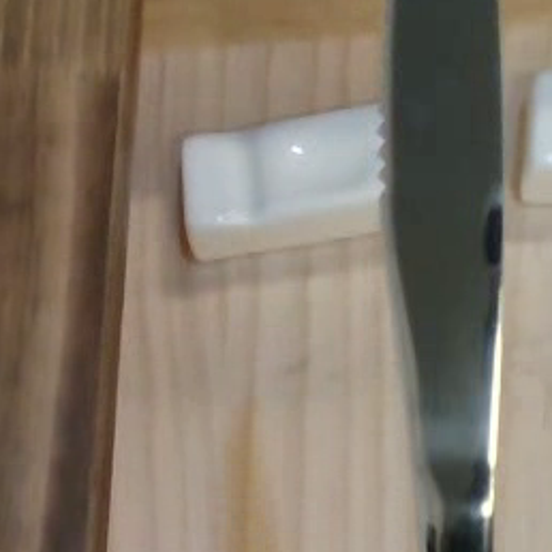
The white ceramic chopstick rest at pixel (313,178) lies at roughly 44.4 centimeters from the camera.
